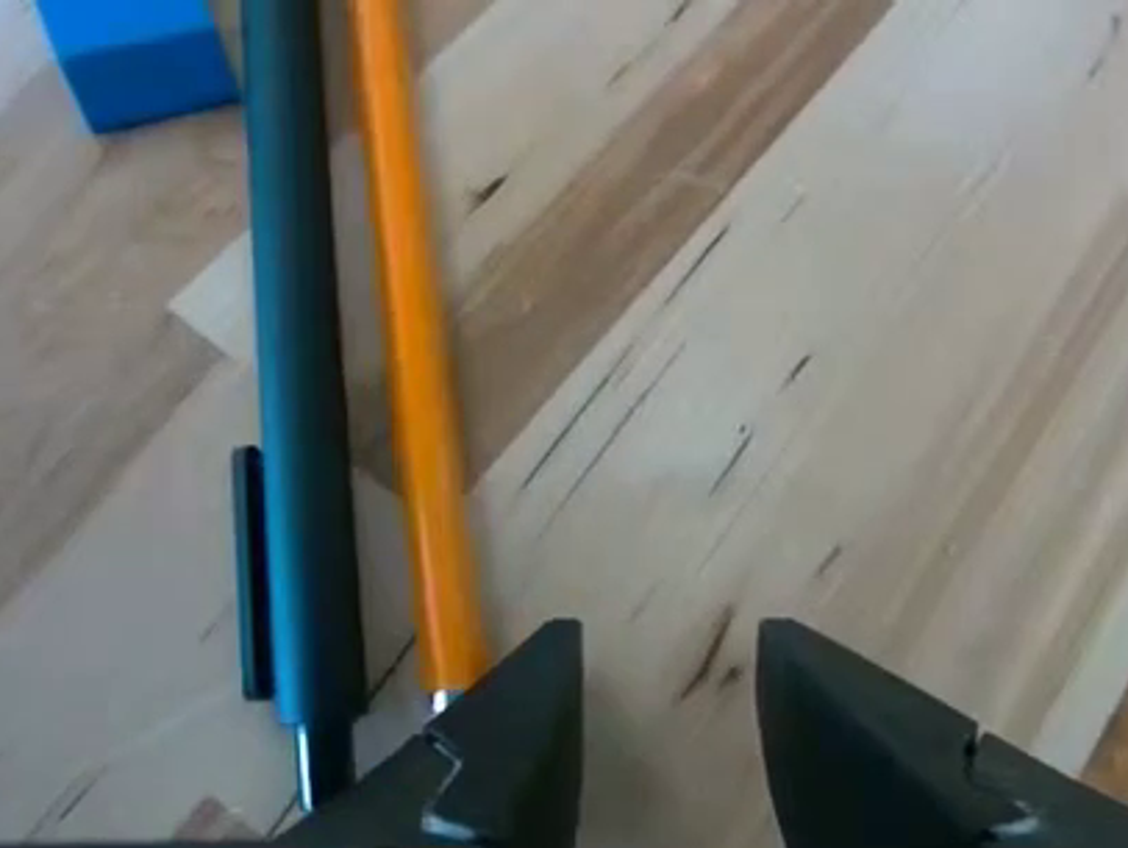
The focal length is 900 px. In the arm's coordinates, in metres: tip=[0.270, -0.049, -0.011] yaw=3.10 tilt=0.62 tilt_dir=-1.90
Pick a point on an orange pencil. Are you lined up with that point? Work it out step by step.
Orange pencil: at (426, 443)
Spot straight below the gripper: (669, 669)
Gap right in the picture ≈ -0.032 m
Gap up in the picture ≈ 0.028 m
Picture right, in the arm's axes = (cos(yaw), sin(yaw)) = (cos(3.10), sin(3.10)) = (-0.999, 0.042)
Picture up, in the arm's axes = (-sin(yaw), cos(yaw)) = (-0.042, -0.999)
Move = gap right · picture right + gap up · picture up = -0.032 · (-0.999, 0.042) + 0.028 · (-0.042, -0.999) = (0.031, -0.029) m
New position = tip + move = (0.270, -0.049) + (0.031, -0.029) = (0.301, -0.078) m
Distance to move = √(0.031² + (-0.029)²) = 0.042 m
Lined up (within 0.02 m)? 0.042 ≥ 0.02, so no
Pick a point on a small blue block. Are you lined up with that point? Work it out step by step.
Small blue block: at (137, 45)
Spot straight below the gripper: (669, 669)
Gap right in the picture ≈ -0.070 m
Gap up in the picture ≈ 0.075 m
Picture right, in the arm's axes = (cos(yaw), sin(yaw)) = (cos(3.10), sin(3.10)) = (-0.999, 0.042)
Picture up, in the arm's axes = (-sin(yaw), cos(yaw)) = (-0.042, -0.999)
Move = gap right · picture right + gap up · picture up = -0.070 · (-0.999, 0.042) + 0.075 · (-0.042, -0.999) = (0.067, -0.078) m
New position = tip + move = (0.270, -0.049) + (0.067, -0.078) = (0.337, -0.127) m
Distance to move = √(0.067² + (-0.078)²) = 0.103 m
Lined up (within 0.02 m)? 0.103 ≥ 0.02, so no
